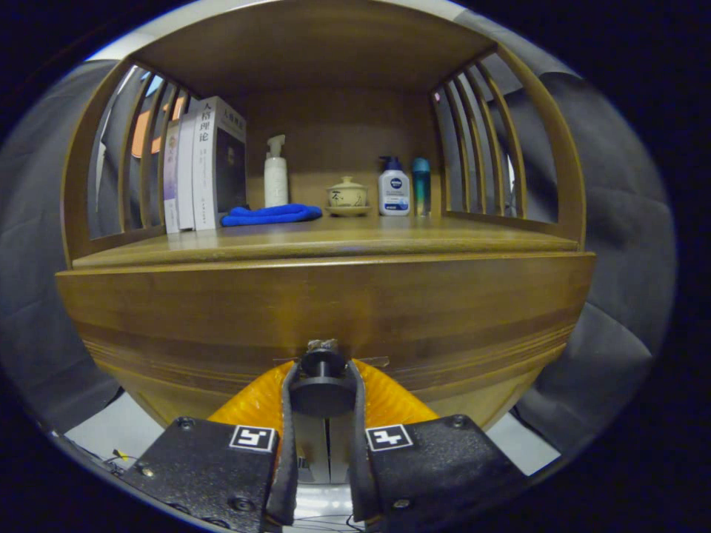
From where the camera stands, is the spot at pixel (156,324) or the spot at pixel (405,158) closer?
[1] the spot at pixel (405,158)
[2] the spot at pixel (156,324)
2
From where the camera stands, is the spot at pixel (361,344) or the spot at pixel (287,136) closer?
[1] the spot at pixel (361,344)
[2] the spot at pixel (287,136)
1
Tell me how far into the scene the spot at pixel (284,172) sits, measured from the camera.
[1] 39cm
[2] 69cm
1
